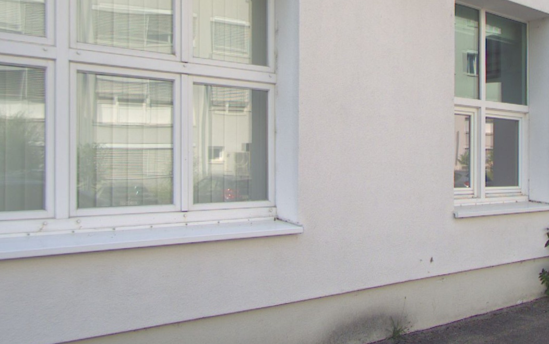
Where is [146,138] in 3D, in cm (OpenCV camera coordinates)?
(-96, -24, 394)

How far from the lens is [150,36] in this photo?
393 cm

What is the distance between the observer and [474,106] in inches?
216

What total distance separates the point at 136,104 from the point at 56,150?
0.78 metres

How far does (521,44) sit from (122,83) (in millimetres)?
4566

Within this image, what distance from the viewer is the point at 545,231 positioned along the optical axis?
18.6ft

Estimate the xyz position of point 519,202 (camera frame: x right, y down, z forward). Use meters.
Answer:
(2.90, 0.35, 5.91)

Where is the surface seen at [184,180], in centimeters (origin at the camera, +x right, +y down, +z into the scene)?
(-69, 6, 402)

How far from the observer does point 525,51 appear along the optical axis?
232 inches

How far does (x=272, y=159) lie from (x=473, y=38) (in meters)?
2.80

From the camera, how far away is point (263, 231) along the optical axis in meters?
3.64

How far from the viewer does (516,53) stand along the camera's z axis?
19.8ft

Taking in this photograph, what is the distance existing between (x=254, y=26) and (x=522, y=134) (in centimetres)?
357

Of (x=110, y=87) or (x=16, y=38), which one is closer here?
(x=16, y=38)

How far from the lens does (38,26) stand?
128 inches

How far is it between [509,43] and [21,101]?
5.31 meters

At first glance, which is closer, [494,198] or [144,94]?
[144,94]

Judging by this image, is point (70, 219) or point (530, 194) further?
point (530, 194)

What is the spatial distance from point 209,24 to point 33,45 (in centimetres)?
140

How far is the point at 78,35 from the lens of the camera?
3.66 m

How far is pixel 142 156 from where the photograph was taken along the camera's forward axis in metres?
3.96

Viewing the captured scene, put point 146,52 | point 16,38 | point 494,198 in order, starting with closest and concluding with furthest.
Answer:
point 16,38 < point 146,52 < point 494,198

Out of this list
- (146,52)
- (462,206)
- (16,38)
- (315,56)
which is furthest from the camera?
(462,206)
